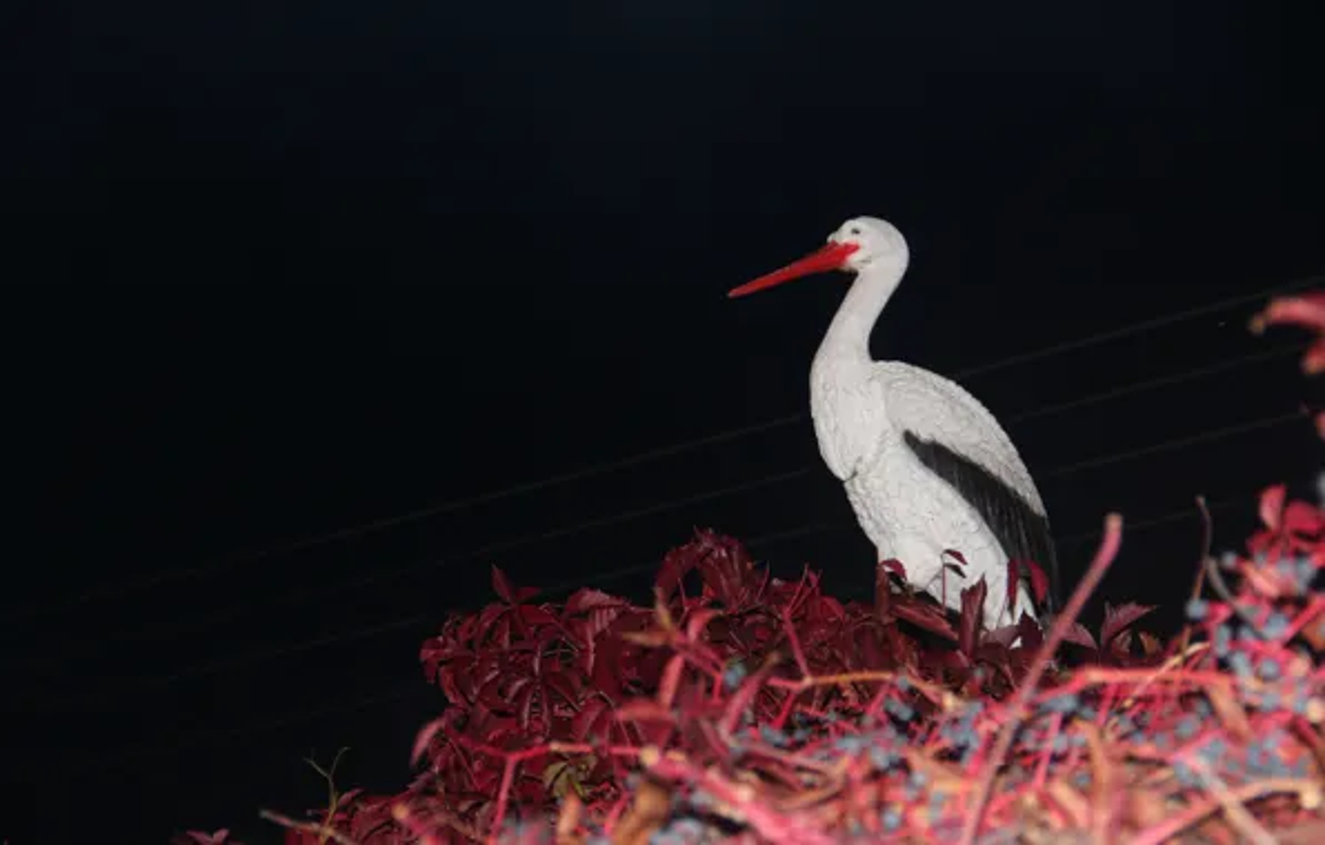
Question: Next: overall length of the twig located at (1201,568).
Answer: 0.17 m

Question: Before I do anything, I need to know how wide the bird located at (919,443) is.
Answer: 0.30 m

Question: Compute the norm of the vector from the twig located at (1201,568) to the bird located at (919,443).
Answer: 1.82 m

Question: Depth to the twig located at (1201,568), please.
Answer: 2.53 m

